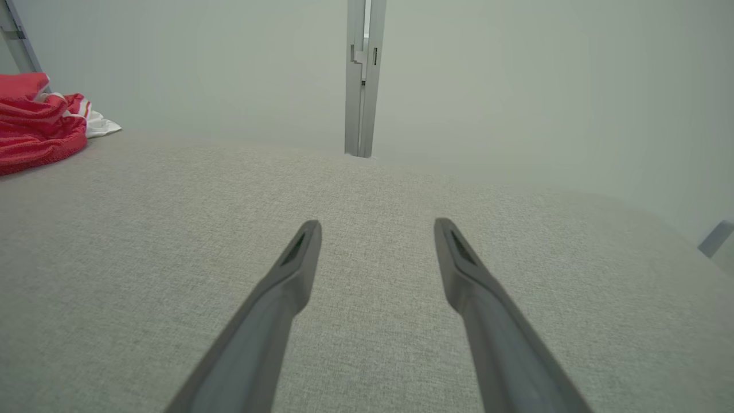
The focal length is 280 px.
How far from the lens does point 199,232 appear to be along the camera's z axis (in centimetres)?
26.0

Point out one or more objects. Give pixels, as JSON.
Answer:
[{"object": "garment", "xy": [39, 125]}]

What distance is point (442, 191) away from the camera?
1.212 feet

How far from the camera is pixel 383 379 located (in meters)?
0.174

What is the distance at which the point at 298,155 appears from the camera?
1.407 feet

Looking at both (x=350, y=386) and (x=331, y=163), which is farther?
(x=331, y=163)

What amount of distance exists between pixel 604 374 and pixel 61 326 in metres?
0.374

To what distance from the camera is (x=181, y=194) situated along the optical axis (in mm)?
308

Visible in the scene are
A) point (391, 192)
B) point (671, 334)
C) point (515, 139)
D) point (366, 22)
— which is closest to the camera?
point (671, 334)

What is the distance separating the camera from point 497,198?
1.211 feet

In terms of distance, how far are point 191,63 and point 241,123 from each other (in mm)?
188

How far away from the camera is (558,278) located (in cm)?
25.6

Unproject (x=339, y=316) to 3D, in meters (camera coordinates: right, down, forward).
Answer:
(-0.019, 0.081, 0.204)

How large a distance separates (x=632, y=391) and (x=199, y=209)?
38.5 cm

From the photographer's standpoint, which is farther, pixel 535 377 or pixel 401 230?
pixel 401 230

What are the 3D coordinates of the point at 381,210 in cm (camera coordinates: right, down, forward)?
(1.7, 0.6, 31.4)

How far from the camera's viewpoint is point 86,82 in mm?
813

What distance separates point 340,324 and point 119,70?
39.73 inches
